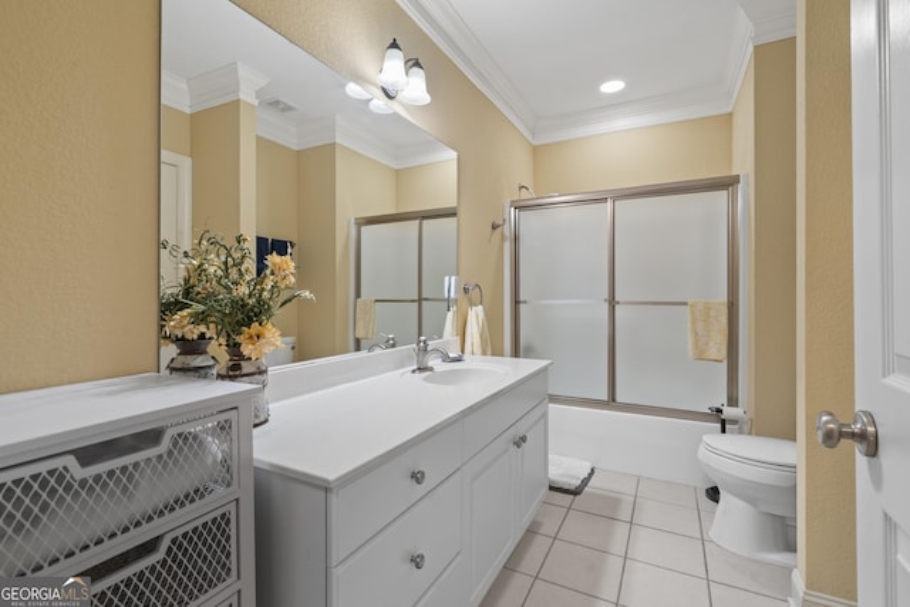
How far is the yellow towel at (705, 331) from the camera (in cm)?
256.6
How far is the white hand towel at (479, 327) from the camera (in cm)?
245.6
